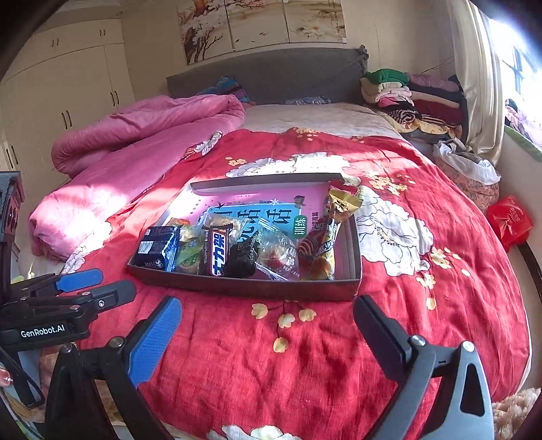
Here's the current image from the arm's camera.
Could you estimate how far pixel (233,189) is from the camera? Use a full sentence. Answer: The depth of pixel (233,189) is 39.6cm.
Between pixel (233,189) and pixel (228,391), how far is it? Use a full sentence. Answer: Pixel (228,391) and pixel (233,189) are 34.2cm apart.
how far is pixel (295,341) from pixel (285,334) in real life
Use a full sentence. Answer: Pixel (285,334) and pixel (295,341) sit about 1.3cm from each other.
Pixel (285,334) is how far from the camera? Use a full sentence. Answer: The camera sees pixel (285,334) at a depth of 19.0cm.
